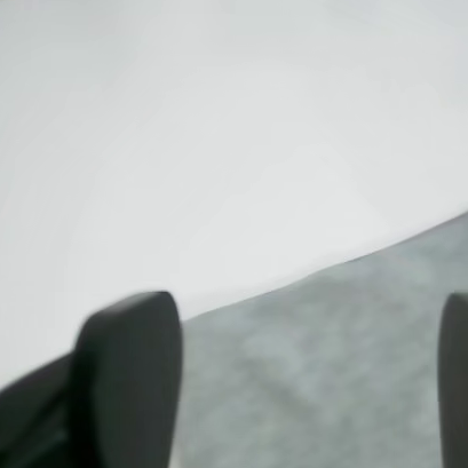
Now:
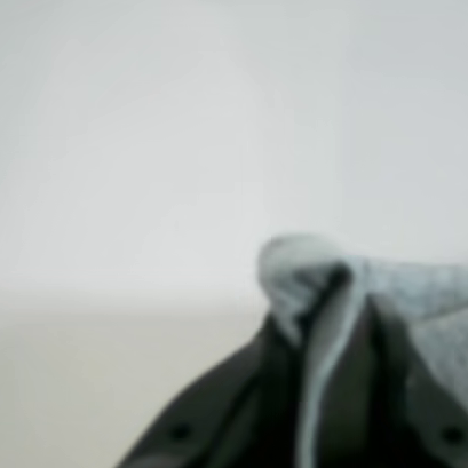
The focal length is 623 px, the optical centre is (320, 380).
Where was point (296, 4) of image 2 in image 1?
[300, 216]
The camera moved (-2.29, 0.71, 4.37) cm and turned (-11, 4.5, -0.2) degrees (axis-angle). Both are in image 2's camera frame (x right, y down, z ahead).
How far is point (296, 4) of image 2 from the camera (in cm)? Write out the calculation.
In image 1: (300, 216)
Lens distortion: small
With the camera's turn undone = (300, 216) rotated by (11, -4.5, 0.2) degrees = (248, 78)
Disparity in y = 78 - 4 = 74 px
Pixels from centre = 78 - 380 = -302 px
Depth = (focal length * move down - pixels from centre * move ahead) / disparity = (623 * 0.71 - (-302) * 4.37) / 74 = (442.33 - (-1319.74)) / 74 = 1762.07 / 74 = 23.8 cm
